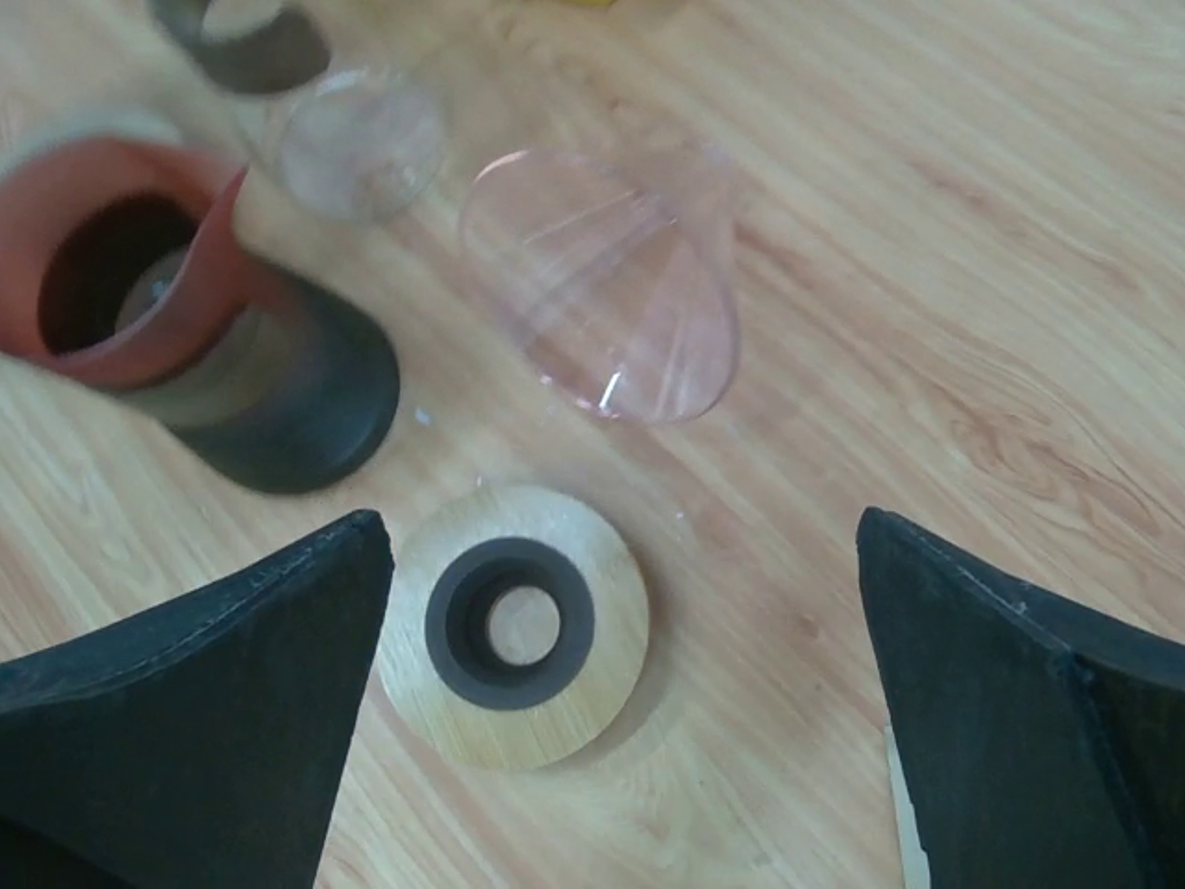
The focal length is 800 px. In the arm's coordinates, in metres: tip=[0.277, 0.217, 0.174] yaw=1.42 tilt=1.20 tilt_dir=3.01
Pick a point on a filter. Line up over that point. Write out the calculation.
Filter: at (598, 297)
Spot straight below the gripper: (639, 616)
Offset right in the image: about -0.017 m
Offset up in the image: about 0.136 m
Image right, in the arm's axes = (cos(yaw), sin(yaw)) = (cos(1.42), sin(1.42)) = (0.150, 0.989)
Image up, in the arm's axes = (-sin(yaw), cos(yaw)) = (-0.989, 0.150)
Move = offset right * image right + offset up * image up = -0.017 * (0.150, 0.989) + 0.136 * (-0.989, 0.150) = (-0.137, 0.004) m
Target = tip + move = (0.277, 0.217) + (-0.137, 0.004) = (0.140, 0.221) m
Distance to move = sqrt((-0.137)^2 + 0.004^2) = 0.137 m
Lined up before moving (within 0.02 m)? 0.137 >= 0.02, so no
